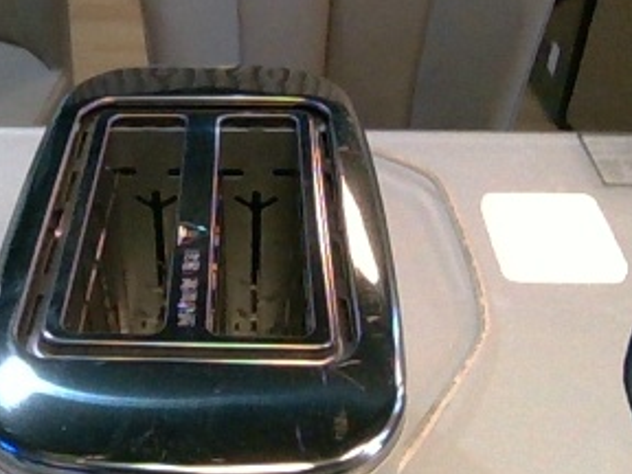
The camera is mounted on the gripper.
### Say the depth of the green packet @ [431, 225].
I don't see a green packet.

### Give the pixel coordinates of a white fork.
No white fork in view, so I can't say.

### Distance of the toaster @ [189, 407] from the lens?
28.5 cm

